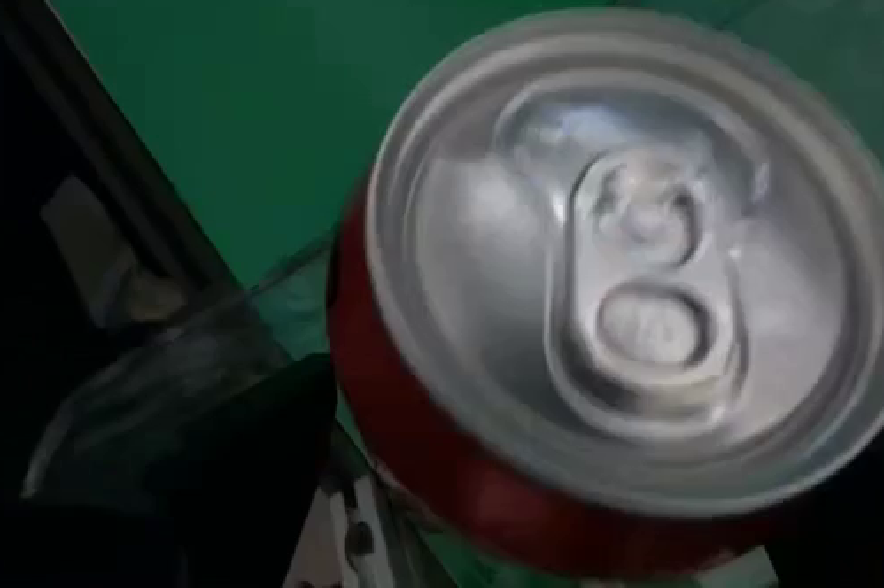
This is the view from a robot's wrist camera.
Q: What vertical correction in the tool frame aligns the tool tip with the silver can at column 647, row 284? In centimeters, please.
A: up by 2.9
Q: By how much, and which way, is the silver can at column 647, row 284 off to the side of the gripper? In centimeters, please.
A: right by 1.3
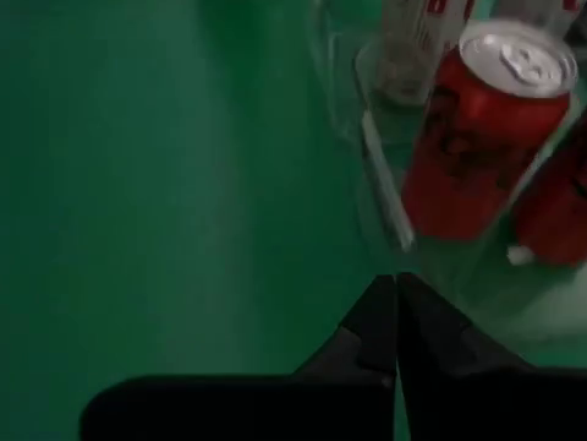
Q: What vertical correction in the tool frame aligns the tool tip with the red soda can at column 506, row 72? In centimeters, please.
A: up by 5.6
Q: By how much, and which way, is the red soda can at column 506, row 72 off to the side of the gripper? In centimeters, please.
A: right by 5.8
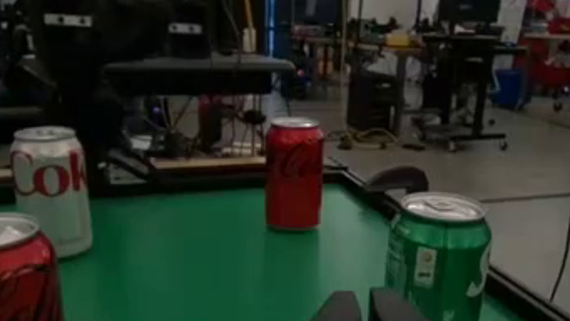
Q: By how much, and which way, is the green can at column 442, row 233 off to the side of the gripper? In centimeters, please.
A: right by 7.7
